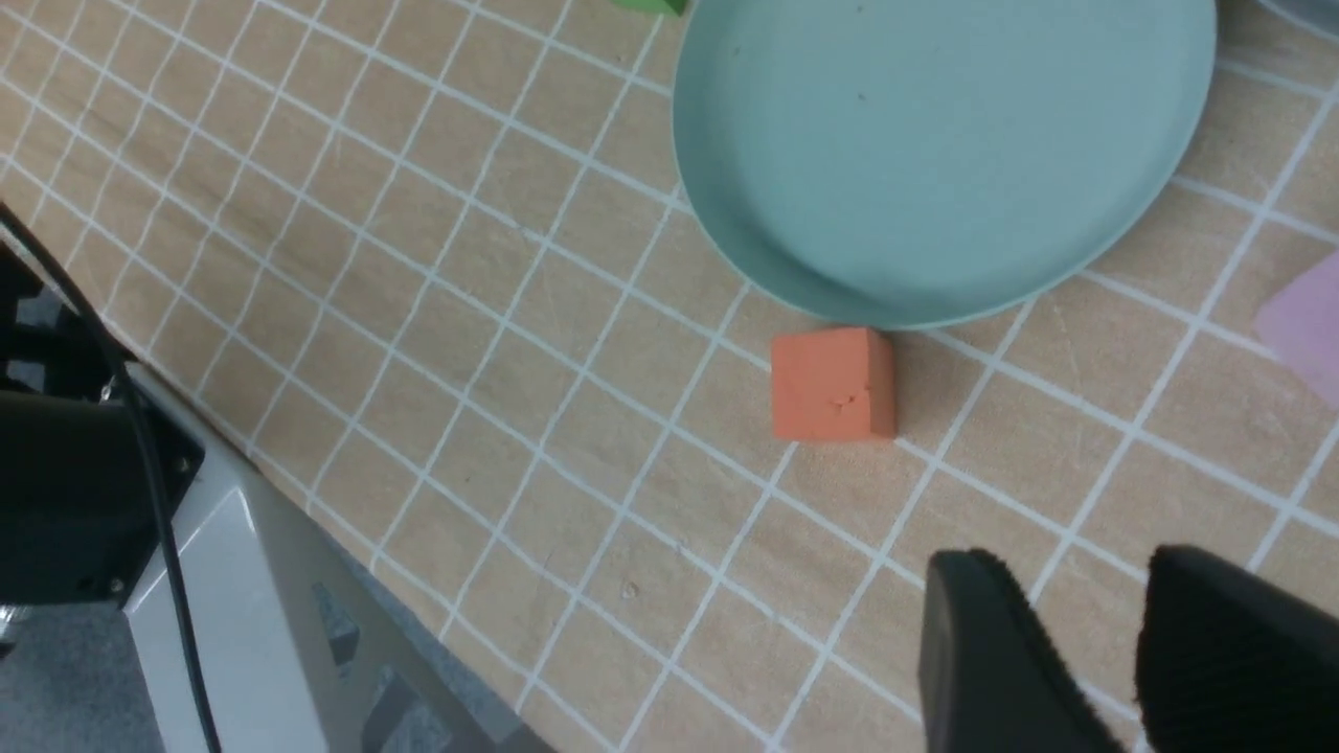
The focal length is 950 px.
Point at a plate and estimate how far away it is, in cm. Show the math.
Location: (932, 144)
Endpoints: (679, 164), (1176, 164)
Size in the image = 1176 - 679 = 497 px
Actual size ≈ 17.3 cm
Distance = focal length · actual size / size in the image = 950 · 17.3 / 497 = 33.1 cm
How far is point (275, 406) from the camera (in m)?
0.47
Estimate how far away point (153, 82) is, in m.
0.54
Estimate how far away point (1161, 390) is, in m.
0.31
